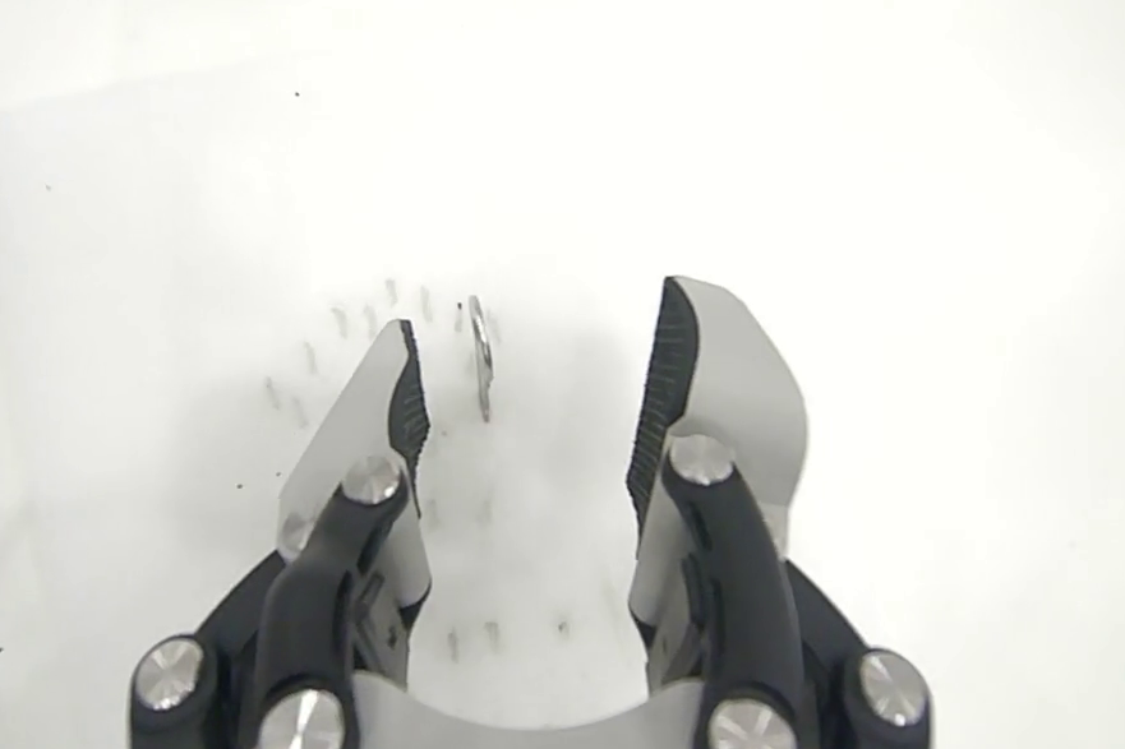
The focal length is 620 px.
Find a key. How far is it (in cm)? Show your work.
Location: (485, 359)
Edges: (475, 296), (490, 419)
Size in pixels = sqrt((490 - 475)^2 + (419 - 296)^2) = 124 px
True size: about 3.0 cm
Depth = focal length * true size / size in pixels = 620 * 3.0 / 124 = 15.0 cm
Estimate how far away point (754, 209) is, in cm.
16.3
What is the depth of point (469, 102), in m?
0.16
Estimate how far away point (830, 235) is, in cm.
16.5
